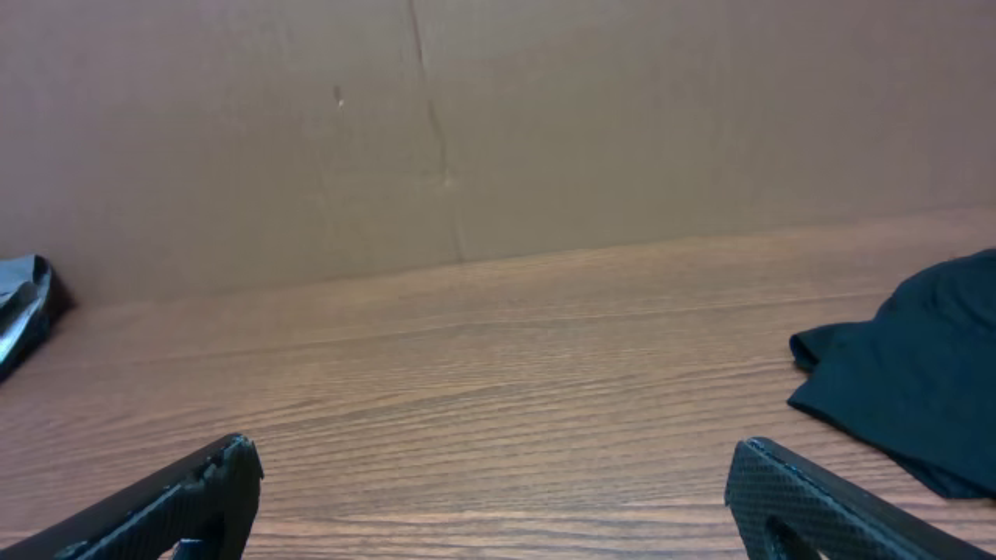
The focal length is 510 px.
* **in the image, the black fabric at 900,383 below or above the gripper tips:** above
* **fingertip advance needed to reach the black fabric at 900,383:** 20.5cm
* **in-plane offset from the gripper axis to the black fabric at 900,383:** right: 27.0cm; down: 13.2cm
